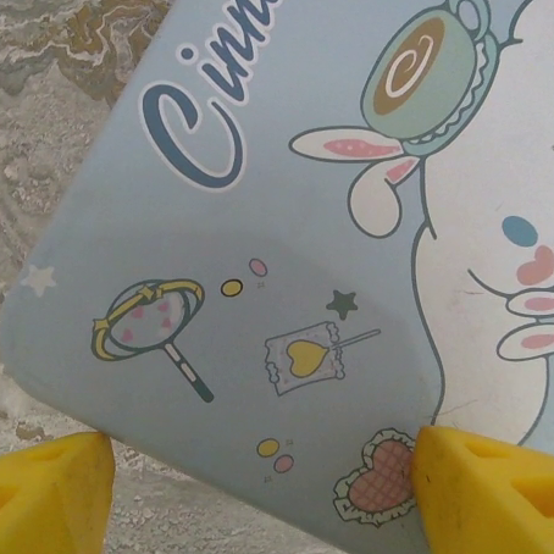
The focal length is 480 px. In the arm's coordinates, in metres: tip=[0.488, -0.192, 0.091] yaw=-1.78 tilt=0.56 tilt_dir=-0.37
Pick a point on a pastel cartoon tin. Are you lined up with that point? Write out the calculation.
Pastel cartoon tin: pixel (348, 227)
Spot straight below the gripper: (261, 453)
Offset right in the picture ~ 0.018 m
Offset up in the picture ~ 0.045 m
Picture right, in the arm's axes = (cos(yaw), sin(yaw)) = (cos(-1.78), sin(-1.78)) = (-0.208, -0.978)
Picture up, in the arm's axes = (-sin(yaw), cos(yaw)) = (0.978, -0.208)
Move = offset right * picture right + offset up * picture up = 0.018 * (-0.208, -0.978) + 0.045 * (0.978, -0.208) = (0.040, -0.027) m
New position = tip + move = (0.488, -0.192) + (0.040, -0.027) = (0.528, -0.219) m
Distance to move = sqrt(0.040**2 + (-0.027)**2) = 0.048 m
Lined up (within 0.02 m)? 0.048 >= 0.02, so no
